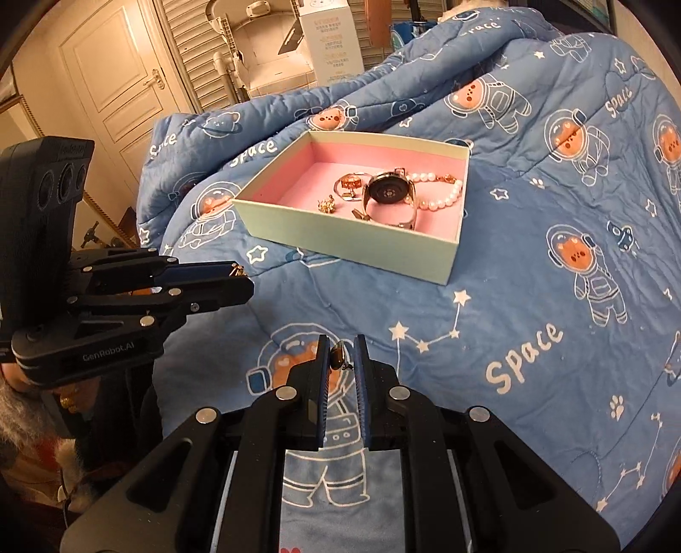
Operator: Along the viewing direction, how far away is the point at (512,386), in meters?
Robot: 0.133 meters.
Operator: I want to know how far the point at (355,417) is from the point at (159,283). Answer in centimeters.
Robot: 14.9 centimeters.
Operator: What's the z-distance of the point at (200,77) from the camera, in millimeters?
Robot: 949 millimeters.
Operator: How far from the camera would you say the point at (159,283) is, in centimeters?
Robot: 13.7 centimeters.
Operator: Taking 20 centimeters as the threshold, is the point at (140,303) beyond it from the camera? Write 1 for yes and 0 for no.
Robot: 0
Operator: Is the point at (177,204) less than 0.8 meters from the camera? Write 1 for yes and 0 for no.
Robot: 1
